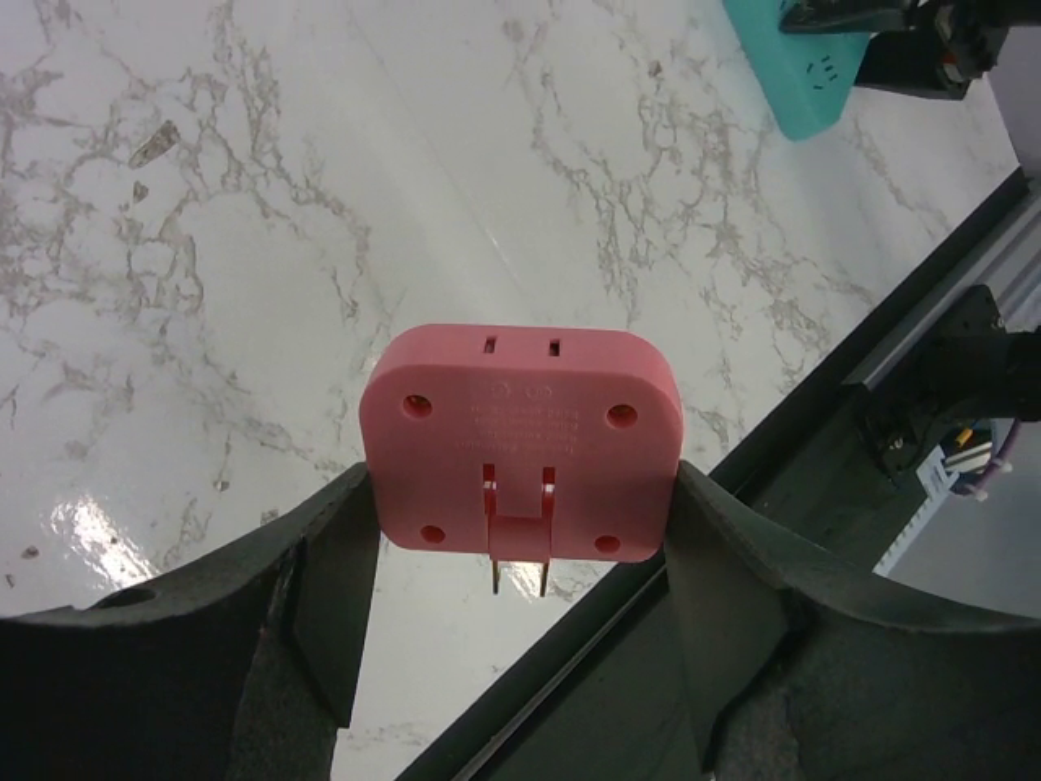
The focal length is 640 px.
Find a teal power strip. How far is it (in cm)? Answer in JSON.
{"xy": [804, 72], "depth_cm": 40.7}
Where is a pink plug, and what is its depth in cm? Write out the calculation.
Location: (522, 443)
Opposite edges: (366, 454), (677, 465)
Span in pixels = sqrt((677 - 366)^2 + (465 - 454)^2) = 311 px
Physical span ≈ 6.3 cm
Distance = focal length * physical span / span in pixels = 640 * 6.3 / 311 = 13.0 cm
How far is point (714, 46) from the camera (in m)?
0.414
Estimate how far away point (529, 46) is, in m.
0.351
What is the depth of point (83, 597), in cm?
25.2
